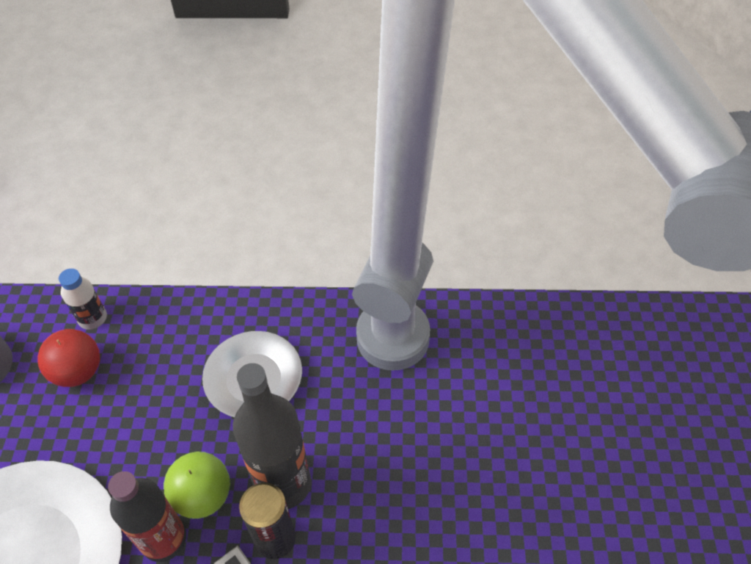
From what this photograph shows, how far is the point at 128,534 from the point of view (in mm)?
912

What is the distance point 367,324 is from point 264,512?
0.351m

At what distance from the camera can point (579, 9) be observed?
556 mm

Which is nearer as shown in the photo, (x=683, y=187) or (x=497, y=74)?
(x=683, y=187)

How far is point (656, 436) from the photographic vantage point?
1.088m

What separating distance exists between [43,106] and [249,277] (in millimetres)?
1095

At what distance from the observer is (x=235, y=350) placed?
1.167 m

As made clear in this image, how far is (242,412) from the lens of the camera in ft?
2.859

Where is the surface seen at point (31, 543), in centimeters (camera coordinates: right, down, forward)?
(-44.6, 33.9, 101.1)

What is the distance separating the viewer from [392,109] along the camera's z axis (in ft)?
2.520

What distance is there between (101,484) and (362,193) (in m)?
1.558

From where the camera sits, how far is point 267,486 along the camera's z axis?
91.6 centimetres

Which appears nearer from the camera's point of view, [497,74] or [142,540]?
[142,540]

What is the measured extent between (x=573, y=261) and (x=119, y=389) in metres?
1.527

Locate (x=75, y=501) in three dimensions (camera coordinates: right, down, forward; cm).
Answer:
(-39.9, 29.1, 103.7)

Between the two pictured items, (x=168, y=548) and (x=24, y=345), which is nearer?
(x=168, y=548)

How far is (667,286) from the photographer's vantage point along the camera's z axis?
2.252 meters

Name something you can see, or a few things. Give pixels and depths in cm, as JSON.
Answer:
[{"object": "bottle", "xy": [146, 516], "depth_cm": 88.9}]
